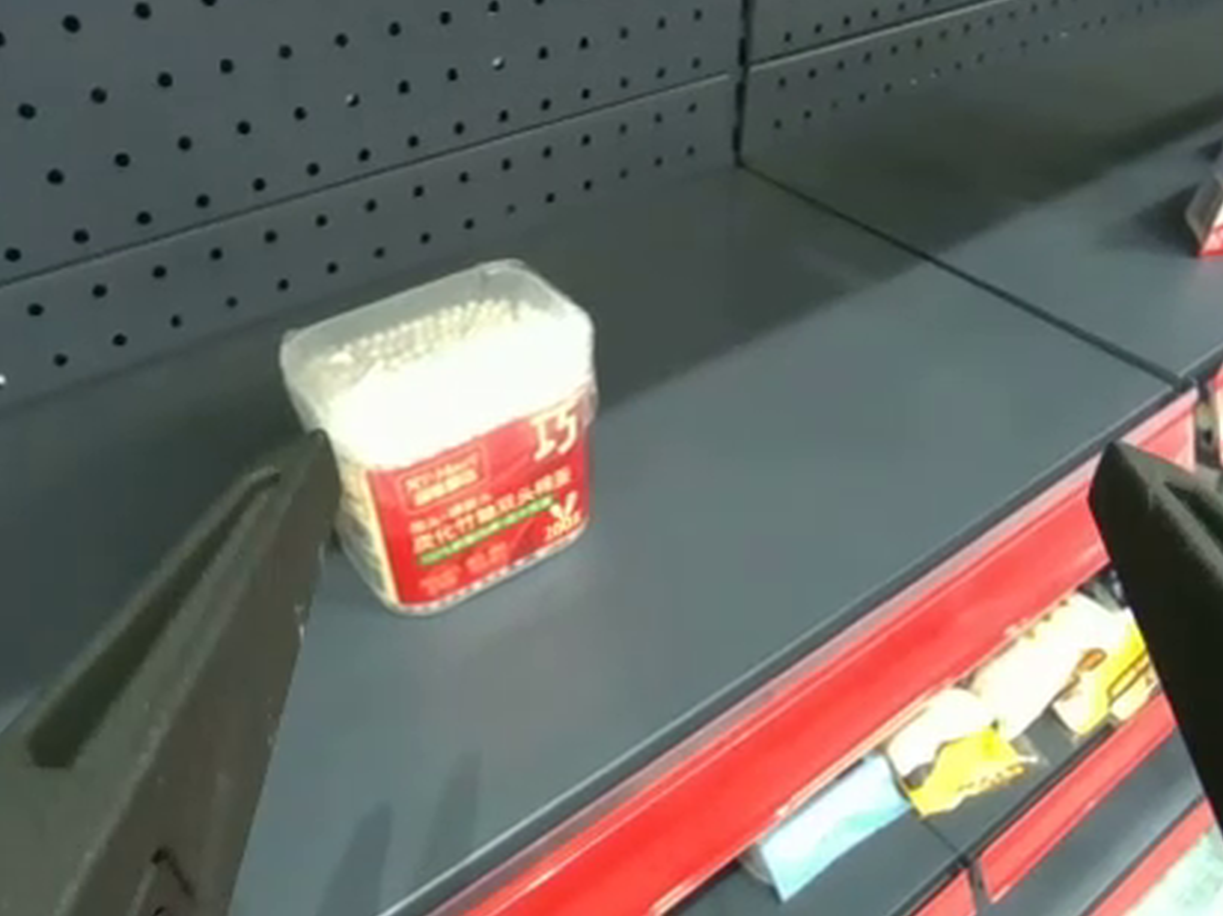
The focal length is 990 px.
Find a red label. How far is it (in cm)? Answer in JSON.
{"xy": [486, 504], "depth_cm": 32.3}
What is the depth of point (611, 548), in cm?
36.1
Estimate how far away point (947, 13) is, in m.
0.67
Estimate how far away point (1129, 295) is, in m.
0.48
